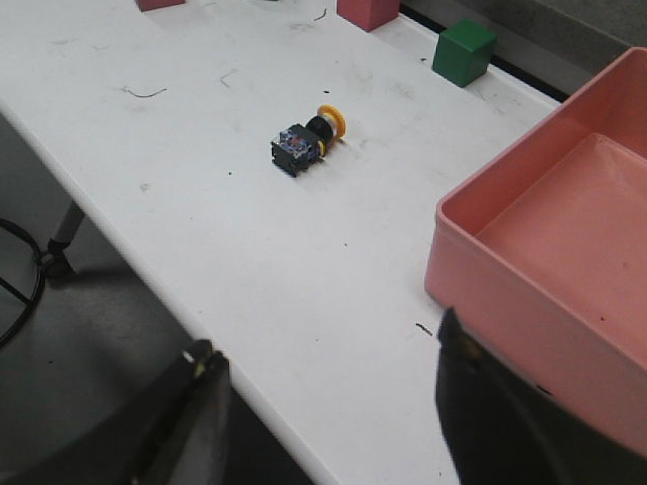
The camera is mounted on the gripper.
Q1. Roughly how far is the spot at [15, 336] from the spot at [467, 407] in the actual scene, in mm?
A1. Somewhere around 1287mm.

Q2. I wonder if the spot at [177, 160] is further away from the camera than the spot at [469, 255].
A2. yes

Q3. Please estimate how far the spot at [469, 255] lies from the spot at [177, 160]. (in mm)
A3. Close to 305mm.

